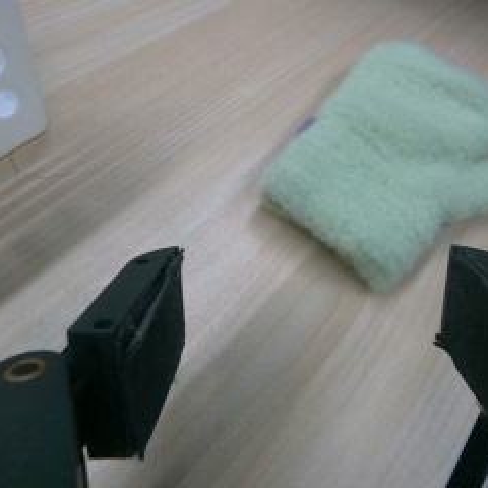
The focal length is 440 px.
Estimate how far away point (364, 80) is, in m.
0.180
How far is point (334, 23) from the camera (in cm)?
23.4
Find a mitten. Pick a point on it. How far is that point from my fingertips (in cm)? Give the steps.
Where the fingertips would meet: at (318, 273), depth ≈ 11.4 cm
Mitten: at (393, 167), depth ≈ 16.8 cm
Ahead = object depth − fingertip depth = 16.8 − 11.4 = 5.4 cm
Right of the fingertips ≈ 3.3 cm
Down from the fingertips ≈ -3.7 cm
Straight-line distance = √(ahead² + right² + down²) = √(5.4² + 3.3² + (-3.7)²) = 7.3 cm
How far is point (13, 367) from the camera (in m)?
0.066
